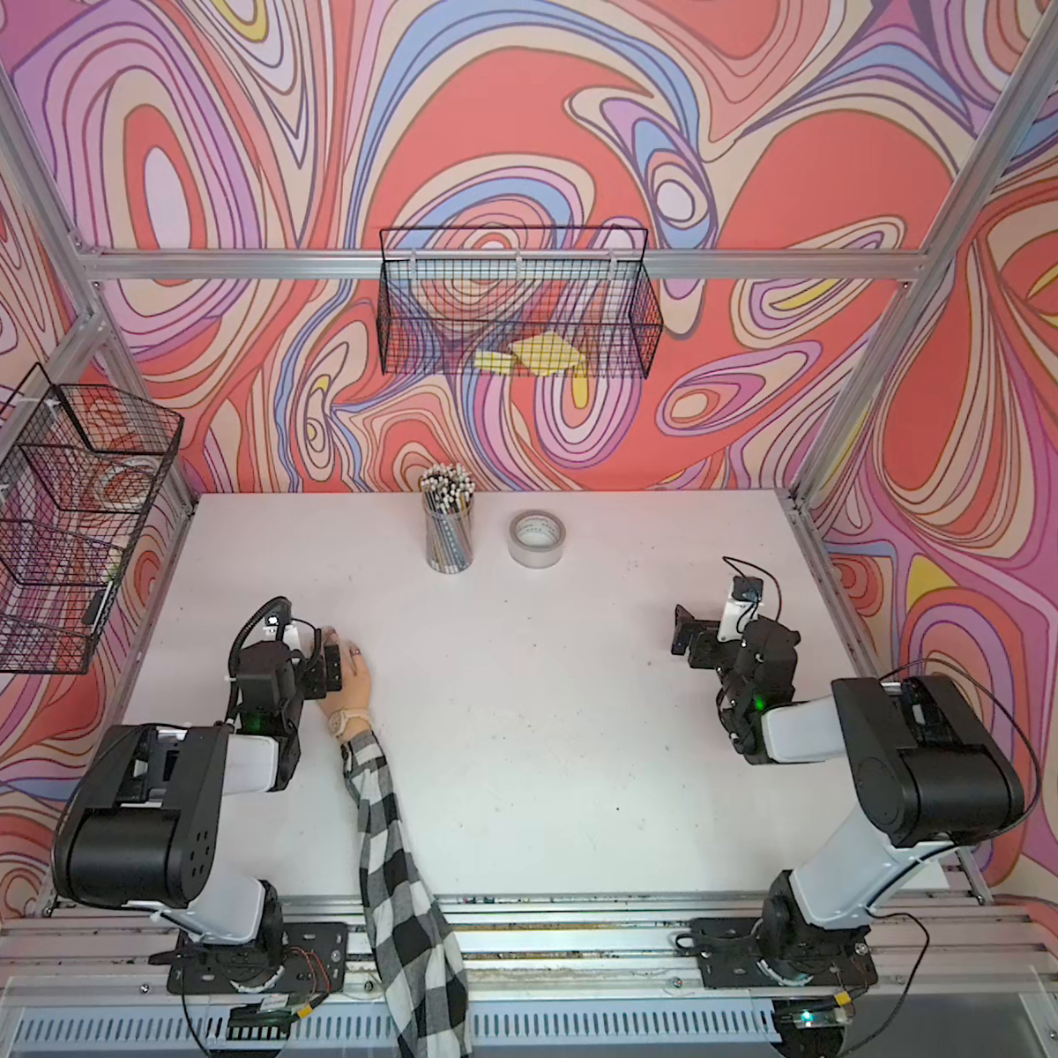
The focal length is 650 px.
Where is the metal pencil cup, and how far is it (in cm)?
(449, 494), 98.5 cm
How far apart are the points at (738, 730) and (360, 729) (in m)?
0.483
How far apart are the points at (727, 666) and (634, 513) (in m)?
0.420
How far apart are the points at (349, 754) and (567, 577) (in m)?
0.484
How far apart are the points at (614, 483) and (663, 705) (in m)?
0.467
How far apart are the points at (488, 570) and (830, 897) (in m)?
0.668
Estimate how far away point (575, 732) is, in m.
0.938
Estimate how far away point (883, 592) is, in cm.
104.7
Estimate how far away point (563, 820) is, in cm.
85.1
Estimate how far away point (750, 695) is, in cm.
77.1
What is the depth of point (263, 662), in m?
0.740
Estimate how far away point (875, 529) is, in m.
1.081
